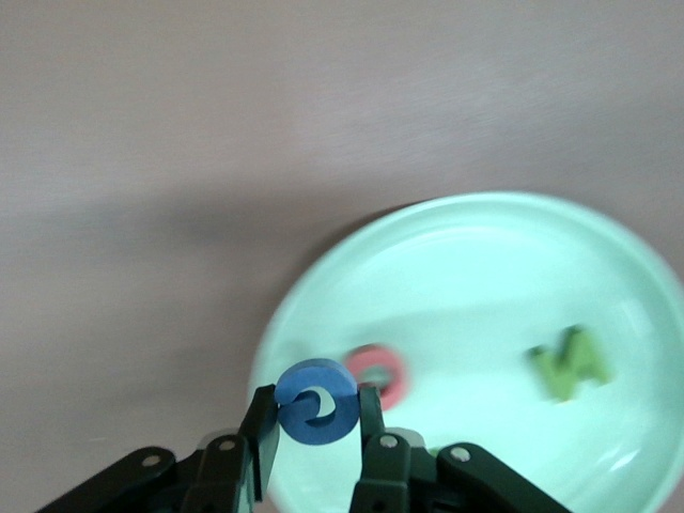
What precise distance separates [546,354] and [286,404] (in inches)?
5.09

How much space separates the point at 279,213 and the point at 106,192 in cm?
8.1

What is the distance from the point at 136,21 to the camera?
0.581ft

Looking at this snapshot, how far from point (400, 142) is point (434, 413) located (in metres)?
0.133

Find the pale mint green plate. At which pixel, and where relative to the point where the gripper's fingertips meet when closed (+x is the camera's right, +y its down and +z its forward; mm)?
[480, 267], offset (74, -55, 29)

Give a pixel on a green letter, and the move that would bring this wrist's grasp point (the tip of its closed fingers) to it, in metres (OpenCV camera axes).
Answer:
[570,363], offset (0.120, -0.009, 0.035)

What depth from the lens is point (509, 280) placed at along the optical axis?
0.635 ft

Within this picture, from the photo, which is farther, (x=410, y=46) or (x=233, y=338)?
(x=233, y=338)

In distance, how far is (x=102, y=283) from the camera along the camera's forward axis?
0.200 m

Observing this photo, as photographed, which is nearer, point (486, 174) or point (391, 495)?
point (391, 495)

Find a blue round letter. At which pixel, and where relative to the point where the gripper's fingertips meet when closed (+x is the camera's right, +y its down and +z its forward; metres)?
(316, 402), offset (0.001, -0.008, -0.016)

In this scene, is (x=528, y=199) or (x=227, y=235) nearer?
(x=528, y=199)

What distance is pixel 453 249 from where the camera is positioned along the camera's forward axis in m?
0.190

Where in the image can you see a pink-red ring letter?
(382, 374)

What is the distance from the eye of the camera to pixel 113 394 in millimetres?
211

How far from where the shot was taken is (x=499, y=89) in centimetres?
18.1

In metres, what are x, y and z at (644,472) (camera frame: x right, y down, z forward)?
(0.145, 0.103, 0.197)

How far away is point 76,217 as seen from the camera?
0.194 meters

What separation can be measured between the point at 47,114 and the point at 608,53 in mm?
250

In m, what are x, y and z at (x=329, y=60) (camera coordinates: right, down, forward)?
(-0.006, -0.086, 0.180)

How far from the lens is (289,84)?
0.597 ft
